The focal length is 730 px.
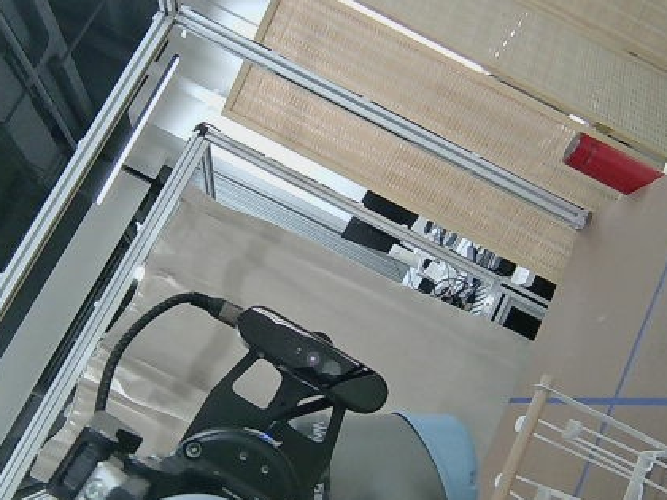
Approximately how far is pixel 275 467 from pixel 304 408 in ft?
0.166

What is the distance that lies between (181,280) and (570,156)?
104.2cm

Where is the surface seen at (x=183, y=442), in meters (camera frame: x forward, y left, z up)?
(0.374, 0.078, -0.100)

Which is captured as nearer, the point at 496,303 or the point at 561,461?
the point at 561,461

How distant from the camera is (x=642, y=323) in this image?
1.034 metres

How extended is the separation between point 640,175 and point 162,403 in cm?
126.1

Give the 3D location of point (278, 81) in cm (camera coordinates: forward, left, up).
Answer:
(191.8, 14.3, 43.7)

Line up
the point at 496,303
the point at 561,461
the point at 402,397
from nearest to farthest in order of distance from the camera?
the point at 561,461 → the point at 402,397 → the point at 496,303

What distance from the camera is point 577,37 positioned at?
210.1 centimetres

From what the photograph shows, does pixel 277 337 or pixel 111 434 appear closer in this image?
pixel 111 434

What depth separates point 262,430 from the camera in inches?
15.22

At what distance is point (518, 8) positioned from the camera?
6.871ft

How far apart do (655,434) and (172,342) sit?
1329 millimetres

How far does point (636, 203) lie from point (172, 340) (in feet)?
3.908

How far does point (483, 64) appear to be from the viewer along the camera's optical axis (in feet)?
6.372

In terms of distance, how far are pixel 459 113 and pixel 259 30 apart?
0.559m

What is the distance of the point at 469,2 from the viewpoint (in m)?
2.049

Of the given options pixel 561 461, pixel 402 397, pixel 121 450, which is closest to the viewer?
pixel 121 450

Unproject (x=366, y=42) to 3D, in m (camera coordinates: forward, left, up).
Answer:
(1.898, -0.082, 0.531)

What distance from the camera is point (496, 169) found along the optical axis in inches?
56.47

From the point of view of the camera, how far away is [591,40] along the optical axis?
83.45 inches

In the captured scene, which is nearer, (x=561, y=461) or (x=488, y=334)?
(x=561, y=461)

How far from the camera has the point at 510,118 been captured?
1.900 metres
